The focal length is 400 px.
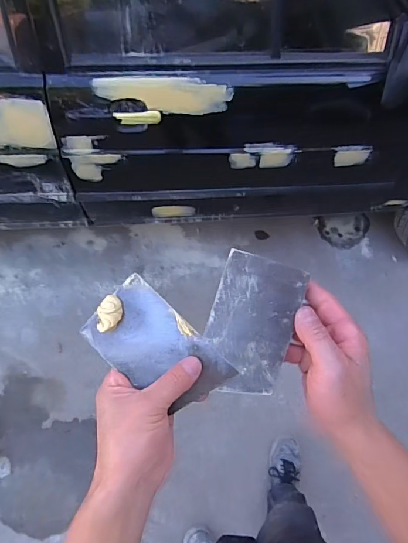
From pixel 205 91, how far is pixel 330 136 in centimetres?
41.3

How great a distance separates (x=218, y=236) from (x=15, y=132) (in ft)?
3.201

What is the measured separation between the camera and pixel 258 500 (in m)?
1.267

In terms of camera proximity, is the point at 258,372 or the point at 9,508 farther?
the point at 9,508

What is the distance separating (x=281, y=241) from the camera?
5.916ft

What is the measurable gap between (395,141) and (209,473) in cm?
121.0

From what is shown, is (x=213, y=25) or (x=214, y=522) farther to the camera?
(x=213, y=25)

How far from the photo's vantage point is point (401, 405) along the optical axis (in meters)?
1.440

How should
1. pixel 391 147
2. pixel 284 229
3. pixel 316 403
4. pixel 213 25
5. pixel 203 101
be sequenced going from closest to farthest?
pixel 316 403
pixel 203 101
pixel 391 147
pixel 213 25
pixel 284 229

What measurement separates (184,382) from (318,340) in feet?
0.370

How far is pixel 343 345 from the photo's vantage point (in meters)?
0.311

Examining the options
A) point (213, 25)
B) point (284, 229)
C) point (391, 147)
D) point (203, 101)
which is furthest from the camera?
point (284, 229)

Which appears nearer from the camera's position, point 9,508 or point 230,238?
point 9,508

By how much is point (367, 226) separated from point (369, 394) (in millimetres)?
1686

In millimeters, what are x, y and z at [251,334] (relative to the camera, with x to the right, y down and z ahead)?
(41, 54, 334)

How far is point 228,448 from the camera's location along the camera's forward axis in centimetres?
134.7

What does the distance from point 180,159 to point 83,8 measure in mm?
407

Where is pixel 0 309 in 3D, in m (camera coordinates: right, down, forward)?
(-0.818, 0.157, 1.628)

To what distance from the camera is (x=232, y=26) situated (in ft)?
5.111

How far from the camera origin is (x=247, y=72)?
1.030 m

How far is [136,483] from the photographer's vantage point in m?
0.298

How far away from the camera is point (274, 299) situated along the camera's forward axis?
33.5cm

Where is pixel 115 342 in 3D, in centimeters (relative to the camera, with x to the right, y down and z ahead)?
(-7.7, 6.3, 34.6)
